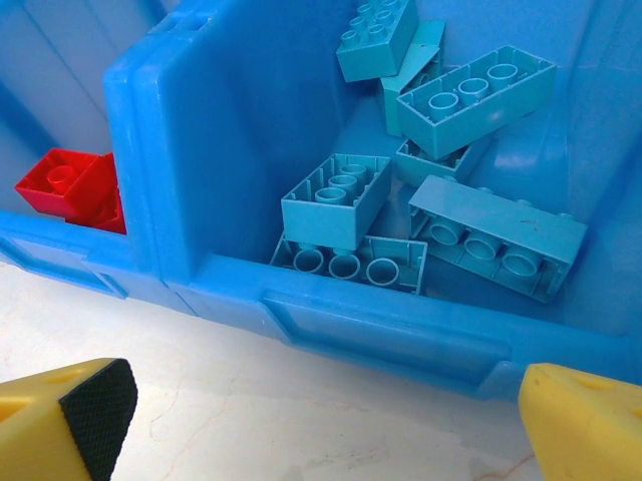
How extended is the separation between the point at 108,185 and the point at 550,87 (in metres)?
0.23

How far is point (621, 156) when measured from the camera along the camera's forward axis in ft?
0.43

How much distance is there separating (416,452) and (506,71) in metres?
0.17

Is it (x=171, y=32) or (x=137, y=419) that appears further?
(x=137, y=419)

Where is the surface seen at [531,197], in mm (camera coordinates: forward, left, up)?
(193, -105, 21)

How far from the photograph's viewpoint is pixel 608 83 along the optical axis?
6.44 inches

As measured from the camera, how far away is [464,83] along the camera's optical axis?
18.2cm

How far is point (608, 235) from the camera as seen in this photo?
0.13 meters

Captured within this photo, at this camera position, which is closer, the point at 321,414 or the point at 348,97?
the point at 321,414

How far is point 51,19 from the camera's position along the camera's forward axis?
22.3 cm

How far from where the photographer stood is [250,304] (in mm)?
129

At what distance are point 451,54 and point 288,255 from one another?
0.608 ft

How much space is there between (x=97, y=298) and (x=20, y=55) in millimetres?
138

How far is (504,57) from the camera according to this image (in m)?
0.19

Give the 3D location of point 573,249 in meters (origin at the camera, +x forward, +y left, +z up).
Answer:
(0.139, -0.090, -0.003)

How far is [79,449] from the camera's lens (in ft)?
0.25

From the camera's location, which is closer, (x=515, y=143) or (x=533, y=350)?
(x=533, y=350)

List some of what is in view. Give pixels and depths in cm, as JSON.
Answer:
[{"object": "central divider", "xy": [150, 150], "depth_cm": 12.0}]
